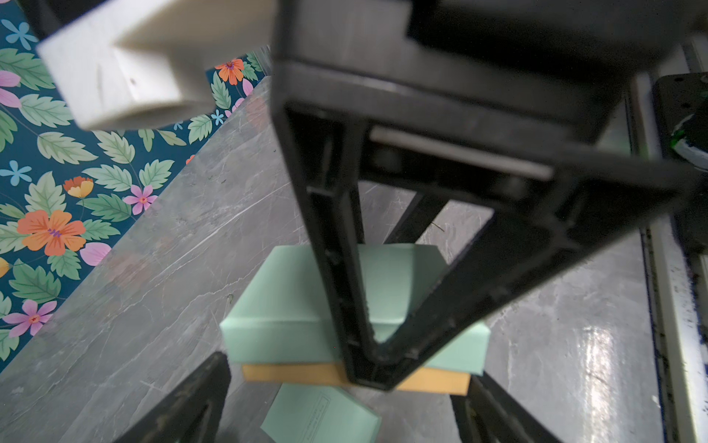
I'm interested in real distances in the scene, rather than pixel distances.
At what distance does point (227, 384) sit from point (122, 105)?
84 millimetres

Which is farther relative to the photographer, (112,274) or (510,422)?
(112,274)

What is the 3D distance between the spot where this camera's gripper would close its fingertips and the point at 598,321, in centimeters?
21.0

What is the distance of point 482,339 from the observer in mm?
72

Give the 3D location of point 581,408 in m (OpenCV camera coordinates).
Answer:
(0.157, 0.113, 0.162)

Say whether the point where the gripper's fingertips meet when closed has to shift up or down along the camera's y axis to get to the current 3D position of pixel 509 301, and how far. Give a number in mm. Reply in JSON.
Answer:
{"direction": "up", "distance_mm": 35}

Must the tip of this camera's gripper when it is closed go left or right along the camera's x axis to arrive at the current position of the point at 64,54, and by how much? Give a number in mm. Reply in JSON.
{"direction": "left", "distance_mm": 64}

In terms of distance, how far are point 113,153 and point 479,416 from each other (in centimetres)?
62.3

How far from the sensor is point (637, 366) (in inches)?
6.50

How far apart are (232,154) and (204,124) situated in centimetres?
14.3

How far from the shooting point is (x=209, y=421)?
0.074 meters

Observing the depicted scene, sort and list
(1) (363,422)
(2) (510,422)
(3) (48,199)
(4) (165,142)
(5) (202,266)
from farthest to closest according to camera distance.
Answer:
(4) (165,142) → (3) (48,199) → (5) (202,266) → (1) (363,422) → (2) (510,422)

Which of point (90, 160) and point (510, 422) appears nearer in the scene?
point (510, 422)

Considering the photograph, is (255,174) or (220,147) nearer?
(255,174)

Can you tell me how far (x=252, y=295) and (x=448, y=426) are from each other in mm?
178

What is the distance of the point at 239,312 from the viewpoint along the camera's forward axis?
0.084 metres

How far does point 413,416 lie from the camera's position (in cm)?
18.7

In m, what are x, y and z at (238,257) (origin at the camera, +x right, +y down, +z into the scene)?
(-0.143, 0.045, 0.342)

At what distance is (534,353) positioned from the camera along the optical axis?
185 mm

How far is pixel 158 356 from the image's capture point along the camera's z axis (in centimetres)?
29.4

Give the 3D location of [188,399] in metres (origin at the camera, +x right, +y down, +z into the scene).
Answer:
(-0.042, 0.046, 0.069)

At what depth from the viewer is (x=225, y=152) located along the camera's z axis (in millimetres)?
528

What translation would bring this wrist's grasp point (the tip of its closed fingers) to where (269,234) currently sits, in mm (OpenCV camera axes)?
(-102, -35, 252)

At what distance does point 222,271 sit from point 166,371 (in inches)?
4.59

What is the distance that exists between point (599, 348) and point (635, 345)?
0.067 feet

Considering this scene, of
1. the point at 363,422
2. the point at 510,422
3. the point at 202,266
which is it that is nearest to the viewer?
the point at 510,422

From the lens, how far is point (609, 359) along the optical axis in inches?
6.73
